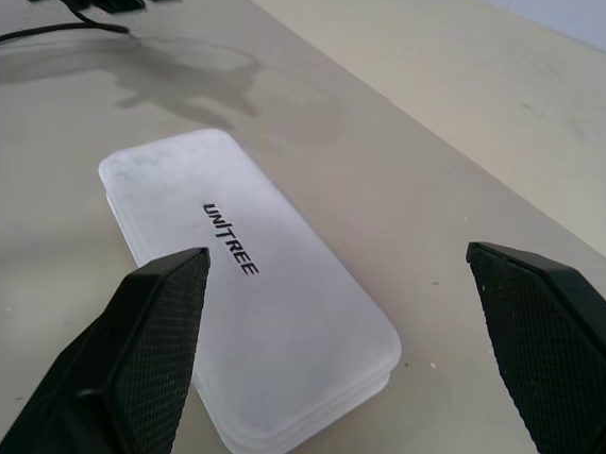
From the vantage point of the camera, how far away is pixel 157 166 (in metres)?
0.234

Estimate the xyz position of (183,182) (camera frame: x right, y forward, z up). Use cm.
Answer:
(-6.4, 22.6, 2.4)

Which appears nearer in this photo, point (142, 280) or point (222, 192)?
point (142, 280)

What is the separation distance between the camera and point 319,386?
159mm

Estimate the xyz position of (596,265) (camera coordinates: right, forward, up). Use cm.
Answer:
(18.7, 26.2, -2.4)

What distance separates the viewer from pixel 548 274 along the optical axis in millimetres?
72

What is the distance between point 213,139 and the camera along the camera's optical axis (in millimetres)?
259

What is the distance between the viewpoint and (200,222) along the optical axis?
0.674 ft

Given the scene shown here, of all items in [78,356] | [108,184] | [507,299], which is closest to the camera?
[78,356]

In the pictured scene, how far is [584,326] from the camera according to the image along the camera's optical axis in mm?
62

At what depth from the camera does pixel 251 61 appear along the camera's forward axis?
0.423 m

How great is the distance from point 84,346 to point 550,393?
7.4cm

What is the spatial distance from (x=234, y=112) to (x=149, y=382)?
31.3 cm

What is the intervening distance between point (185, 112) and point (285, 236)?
0.192 m

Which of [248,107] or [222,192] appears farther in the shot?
[248,107]

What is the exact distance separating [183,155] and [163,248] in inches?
2.81

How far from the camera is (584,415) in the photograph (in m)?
0.061

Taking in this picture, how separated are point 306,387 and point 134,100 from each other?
29.2cm

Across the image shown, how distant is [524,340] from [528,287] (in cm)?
1.0

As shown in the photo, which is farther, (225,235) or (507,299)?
(225,235)

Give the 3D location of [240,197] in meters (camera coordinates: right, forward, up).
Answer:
(-0.033, 0.222, 0.016)

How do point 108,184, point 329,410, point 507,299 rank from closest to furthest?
point 507,299 < point 329,410 < point 108,184

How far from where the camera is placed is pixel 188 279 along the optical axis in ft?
0.285
